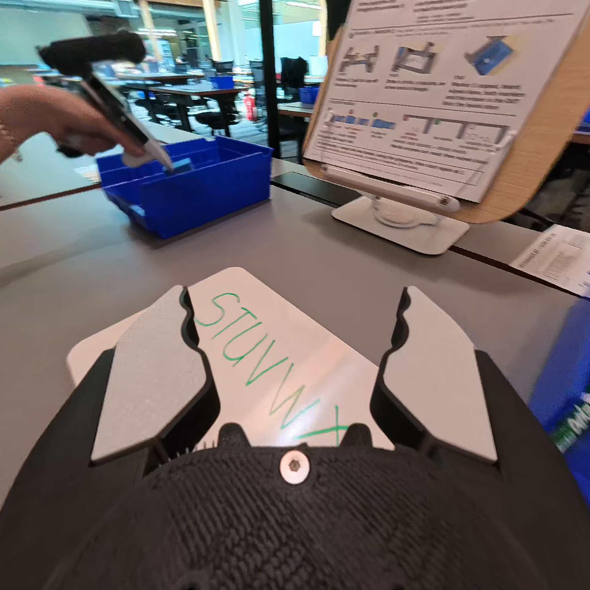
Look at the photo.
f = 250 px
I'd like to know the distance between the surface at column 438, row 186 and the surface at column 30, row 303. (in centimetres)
56.5 centimetres
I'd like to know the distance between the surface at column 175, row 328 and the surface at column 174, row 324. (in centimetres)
0.2 centimetres
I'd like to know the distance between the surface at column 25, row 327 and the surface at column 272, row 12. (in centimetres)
98.0 centimetres
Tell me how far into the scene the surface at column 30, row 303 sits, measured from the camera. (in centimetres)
33.2 centimetres
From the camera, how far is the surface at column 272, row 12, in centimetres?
71.2 centimetres
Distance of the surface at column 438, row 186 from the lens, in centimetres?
32.6 centimetres
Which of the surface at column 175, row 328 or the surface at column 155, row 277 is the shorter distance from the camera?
The surface at column 175, row 328
